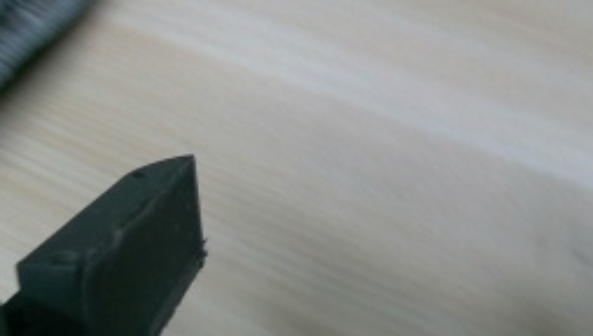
**I'd like the distance from the camera to the point at (136, 176). Answer in cm. Number only.**
8.6

**how far away is the point at (561, 171) from the point at (136, 176)
Answer in cm. Number only.**
10.1

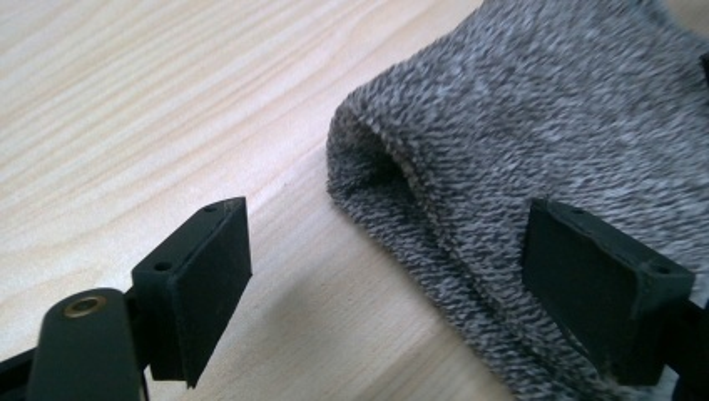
**I'd like the distance from the camera to the point at (229, 211). Answer in cm. Number only.**
8.6

**how far away is the point at (25, 253) from the point at (229, 211)
Answer in cm. Number only.**
9.4

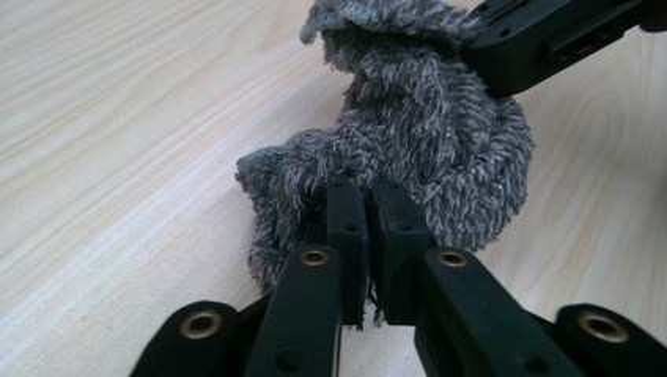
**I'd like the distance from the camera to the point at (469, 283). Answer in cm. Number only.**
6.1

**how far away is the point at (203, 52) from the point at (309, 217)
Answer in cm. Number only.**
14.7

